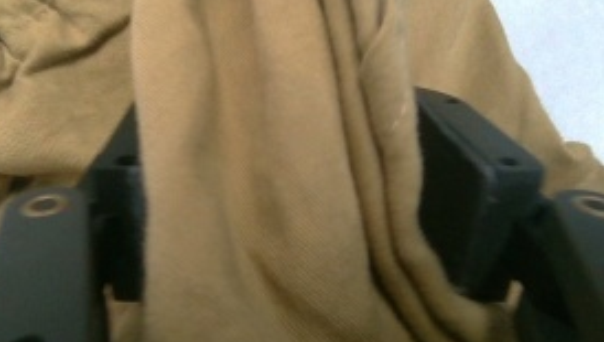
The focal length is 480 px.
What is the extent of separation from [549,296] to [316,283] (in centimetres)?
3.6

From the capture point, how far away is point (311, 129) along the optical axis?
8.4cm

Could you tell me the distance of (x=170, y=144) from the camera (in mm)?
78

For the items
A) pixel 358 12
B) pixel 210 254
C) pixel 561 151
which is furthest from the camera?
pixel 561 151

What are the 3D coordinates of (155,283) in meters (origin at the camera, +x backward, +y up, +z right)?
(-0.071, -0.017, -0.022)

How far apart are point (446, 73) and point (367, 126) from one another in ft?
0.093

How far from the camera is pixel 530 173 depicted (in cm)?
8.0

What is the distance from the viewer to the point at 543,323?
78 mm

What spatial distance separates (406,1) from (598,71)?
7.8 centimetres

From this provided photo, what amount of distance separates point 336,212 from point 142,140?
0.035 meters

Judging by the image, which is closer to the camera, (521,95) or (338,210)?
(338,210)

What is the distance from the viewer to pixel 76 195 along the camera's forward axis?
75mm

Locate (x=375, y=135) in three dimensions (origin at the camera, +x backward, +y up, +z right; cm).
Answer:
(-9.6, 0.7, 1.4)

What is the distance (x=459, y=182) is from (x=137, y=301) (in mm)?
59

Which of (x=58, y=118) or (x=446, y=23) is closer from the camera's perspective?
(x=58, y=118)

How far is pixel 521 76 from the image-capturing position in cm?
13.0

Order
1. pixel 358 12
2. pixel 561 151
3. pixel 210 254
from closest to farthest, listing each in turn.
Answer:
pixel 210 254
pixel 358 12
pixel 561 151

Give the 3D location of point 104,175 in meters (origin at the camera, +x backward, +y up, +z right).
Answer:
(-0.076, -0.001, -0.033)

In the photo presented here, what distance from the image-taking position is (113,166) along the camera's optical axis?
76mm

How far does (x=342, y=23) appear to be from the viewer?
0.099m

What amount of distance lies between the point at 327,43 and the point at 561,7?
0.100 m

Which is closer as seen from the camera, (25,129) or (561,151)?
(25,129)

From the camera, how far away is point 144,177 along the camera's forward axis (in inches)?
2.98
